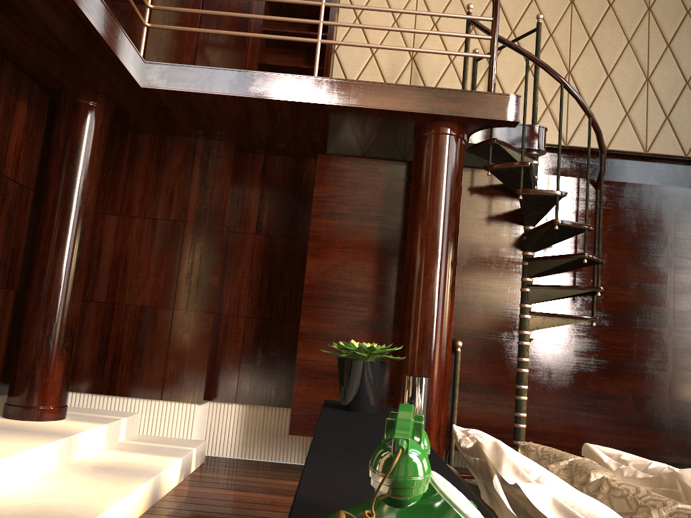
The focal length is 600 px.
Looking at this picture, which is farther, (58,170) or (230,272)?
(230,272)

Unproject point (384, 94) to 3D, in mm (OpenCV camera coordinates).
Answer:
(228, -953, 3456)

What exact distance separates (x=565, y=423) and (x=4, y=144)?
143 inches

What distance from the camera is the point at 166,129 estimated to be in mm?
4137

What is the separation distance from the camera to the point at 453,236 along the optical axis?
11.4ft

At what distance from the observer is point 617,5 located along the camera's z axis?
184 inches

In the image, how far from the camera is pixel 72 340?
3.48 meters

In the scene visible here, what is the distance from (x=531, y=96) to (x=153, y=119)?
9.09 feet

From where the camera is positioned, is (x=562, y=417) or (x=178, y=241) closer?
(x=562, y=417)

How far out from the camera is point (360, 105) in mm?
3444

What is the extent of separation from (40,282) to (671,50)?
4.76 meters

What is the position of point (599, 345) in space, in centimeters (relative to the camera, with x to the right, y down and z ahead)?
(159, 54, 374)

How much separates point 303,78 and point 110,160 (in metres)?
1.64

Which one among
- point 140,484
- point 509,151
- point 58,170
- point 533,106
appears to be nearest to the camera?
point 140,484

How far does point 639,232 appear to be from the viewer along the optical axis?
3.84m

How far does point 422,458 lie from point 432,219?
9.92 ft

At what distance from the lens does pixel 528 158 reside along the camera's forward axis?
3.84m

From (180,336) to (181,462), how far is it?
95cm

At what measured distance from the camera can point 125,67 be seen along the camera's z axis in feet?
10.5

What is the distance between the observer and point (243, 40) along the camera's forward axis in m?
4.15

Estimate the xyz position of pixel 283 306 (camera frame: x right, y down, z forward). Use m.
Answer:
(-0.44, 0.34, 4.31)

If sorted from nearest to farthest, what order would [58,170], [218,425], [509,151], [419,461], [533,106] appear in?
1. [419,461]
2. [58,170]
3. [509,151]
4. [533,106]
5. [218,425]

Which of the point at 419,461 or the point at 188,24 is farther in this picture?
the point at 188,24
